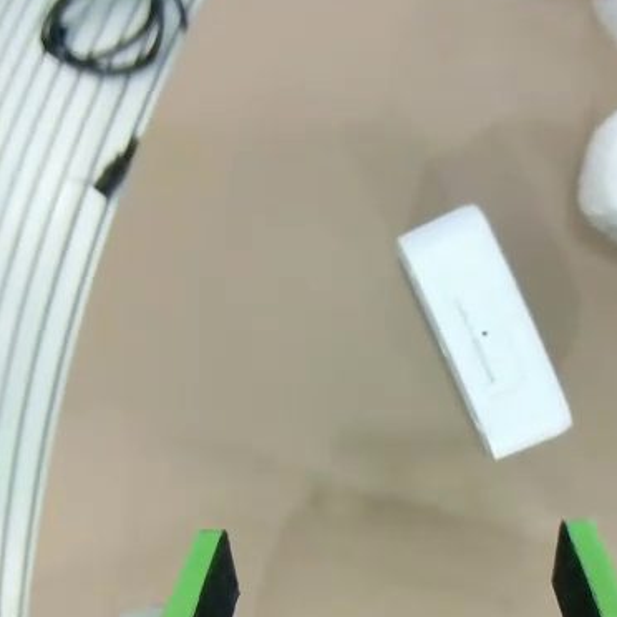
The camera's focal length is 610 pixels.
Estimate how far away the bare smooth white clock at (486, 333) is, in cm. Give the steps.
True size ≈ 13.3 cm
Endpoints: (435, 219), (536, 445)
Apparent size = √((536 - 435)² + (445 - 219)²) = 248 px
Depth = focal length × true size / apparent size = 610 × 13.3 / 248 = 32.7 cm
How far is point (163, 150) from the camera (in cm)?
38.1
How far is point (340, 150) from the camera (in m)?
0.382
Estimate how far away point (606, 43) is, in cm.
38.1
